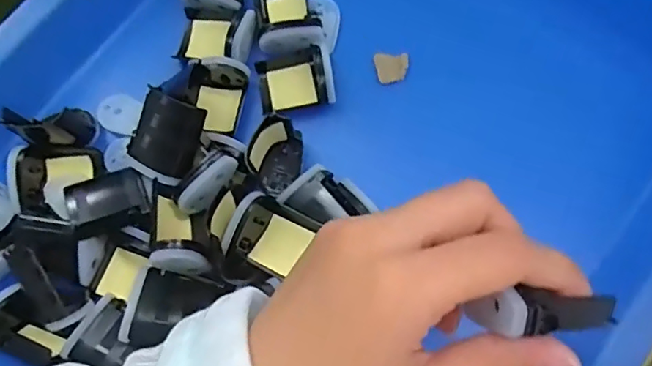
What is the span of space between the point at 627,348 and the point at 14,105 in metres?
0.325

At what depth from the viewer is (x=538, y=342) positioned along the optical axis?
6.50 inches

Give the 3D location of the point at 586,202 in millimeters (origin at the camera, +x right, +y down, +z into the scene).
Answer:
(139, 10, 295)

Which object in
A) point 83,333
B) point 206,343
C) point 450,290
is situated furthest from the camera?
point 83,333

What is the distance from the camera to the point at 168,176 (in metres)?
0.264

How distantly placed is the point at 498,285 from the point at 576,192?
16.5cm

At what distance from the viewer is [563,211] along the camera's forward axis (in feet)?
0.968

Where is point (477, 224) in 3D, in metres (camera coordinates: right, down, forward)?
(0.048, 0.013, 0.174)

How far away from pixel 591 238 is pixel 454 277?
0.525ft

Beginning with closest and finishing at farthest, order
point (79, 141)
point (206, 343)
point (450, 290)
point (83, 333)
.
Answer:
1. point (450, 290)
2. point (206, 343)
3. point (83, 333)
4. point (79, 141)

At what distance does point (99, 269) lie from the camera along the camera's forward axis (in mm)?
277

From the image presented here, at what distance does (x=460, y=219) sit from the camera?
0.173 m

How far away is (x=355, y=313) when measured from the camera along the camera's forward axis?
0.506 ft

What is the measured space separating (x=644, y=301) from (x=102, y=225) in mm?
251

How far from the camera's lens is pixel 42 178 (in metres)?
0.296

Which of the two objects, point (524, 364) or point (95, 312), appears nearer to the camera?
point (524, 364)

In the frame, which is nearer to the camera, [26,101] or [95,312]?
[95,312]

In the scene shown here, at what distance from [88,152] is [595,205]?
0.272 metres

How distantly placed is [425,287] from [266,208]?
0.420 ft

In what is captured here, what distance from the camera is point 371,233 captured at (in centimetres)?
16.7

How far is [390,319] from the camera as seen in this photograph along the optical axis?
0.502ft

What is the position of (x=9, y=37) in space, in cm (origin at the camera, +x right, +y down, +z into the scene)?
(-16.1, -7.4, 28.1)

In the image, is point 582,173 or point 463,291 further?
point 582,173
